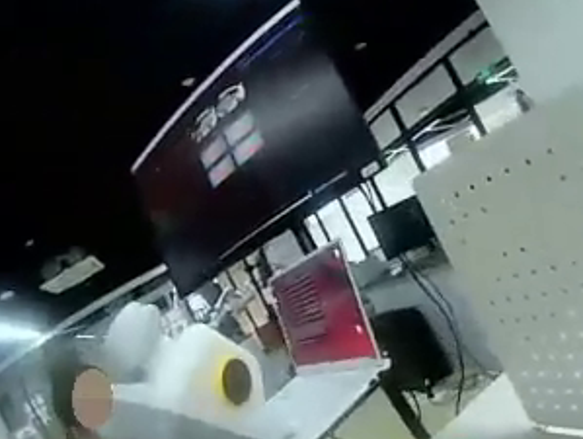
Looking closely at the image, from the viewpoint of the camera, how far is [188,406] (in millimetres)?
163

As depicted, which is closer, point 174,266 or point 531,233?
point 531,233

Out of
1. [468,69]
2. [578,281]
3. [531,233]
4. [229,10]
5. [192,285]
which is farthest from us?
[468,69]

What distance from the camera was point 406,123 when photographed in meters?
4.757

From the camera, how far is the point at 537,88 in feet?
7.838

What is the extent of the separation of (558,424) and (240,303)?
15.945 feet

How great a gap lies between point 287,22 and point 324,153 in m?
0.254

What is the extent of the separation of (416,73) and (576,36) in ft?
7.384

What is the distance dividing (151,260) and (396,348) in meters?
4.502

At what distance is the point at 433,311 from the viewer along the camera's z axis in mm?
2581

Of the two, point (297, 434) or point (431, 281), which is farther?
point (431, 281)

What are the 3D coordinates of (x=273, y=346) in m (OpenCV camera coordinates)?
(-0.263, 1.471, 4.782)

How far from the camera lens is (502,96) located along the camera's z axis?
11.373 feet

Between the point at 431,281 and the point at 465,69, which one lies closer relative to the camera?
the point at 431,281

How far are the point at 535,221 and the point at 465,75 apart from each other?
4.001 metres

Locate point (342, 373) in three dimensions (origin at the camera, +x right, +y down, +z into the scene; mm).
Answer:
(92, 312, 800)

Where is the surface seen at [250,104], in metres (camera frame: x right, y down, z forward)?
(-0.087, -0.211, 0.756)

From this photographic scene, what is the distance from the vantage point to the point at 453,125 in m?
4.149

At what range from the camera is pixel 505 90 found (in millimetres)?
3403

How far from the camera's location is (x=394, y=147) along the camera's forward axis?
16.662 ft

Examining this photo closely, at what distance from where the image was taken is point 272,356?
466.3 cm

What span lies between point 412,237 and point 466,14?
7.295 ft

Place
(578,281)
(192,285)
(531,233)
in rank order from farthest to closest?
(192,285)
(531,233)
(578,281)
